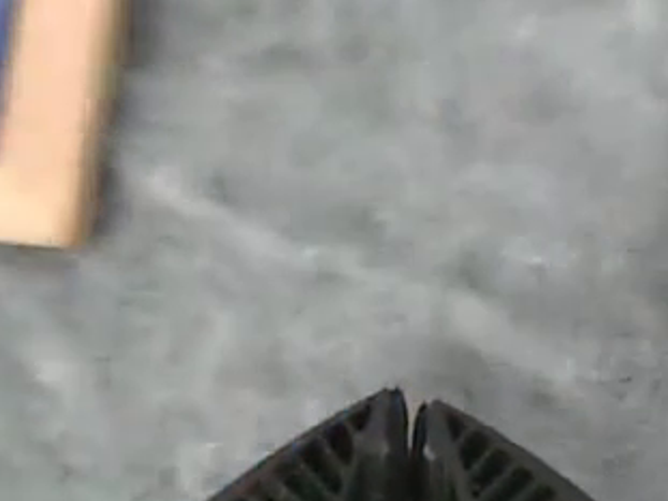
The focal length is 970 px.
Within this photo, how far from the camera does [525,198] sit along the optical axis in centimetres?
13.4

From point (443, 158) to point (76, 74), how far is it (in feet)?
0.16

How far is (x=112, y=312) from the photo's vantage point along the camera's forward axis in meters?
0.13

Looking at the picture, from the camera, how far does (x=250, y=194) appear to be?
0.13 metres

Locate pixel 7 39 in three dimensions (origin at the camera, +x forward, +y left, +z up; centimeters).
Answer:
(13.1, 4.1, 2.7)

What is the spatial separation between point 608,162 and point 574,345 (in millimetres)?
26

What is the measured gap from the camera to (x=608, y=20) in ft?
0.44

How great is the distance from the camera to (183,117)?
13.4 centimetres

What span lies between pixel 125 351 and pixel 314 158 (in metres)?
0.04

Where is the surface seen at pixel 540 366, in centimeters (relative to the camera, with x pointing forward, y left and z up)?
(13.3, -2.9, -1.6)

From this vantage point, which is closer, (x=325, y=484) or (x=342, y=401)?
(x=325, y=484)

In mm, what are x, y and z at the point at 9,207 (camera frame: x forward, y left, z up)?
(125, 39, 5)

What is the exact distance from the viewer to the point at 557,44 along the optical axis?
135mm

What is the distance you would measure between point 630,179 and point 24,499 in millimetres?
92

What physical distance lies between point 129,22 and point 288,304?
0.141 ft

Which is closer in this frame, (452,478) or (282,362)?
(452,478)

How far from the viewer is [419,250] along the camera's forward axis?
0.13 m

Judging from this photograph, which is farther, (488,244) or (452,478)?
(488,244)

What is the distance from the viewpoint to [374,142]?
0.441 feet

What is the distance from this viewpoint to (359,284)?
13.3cm
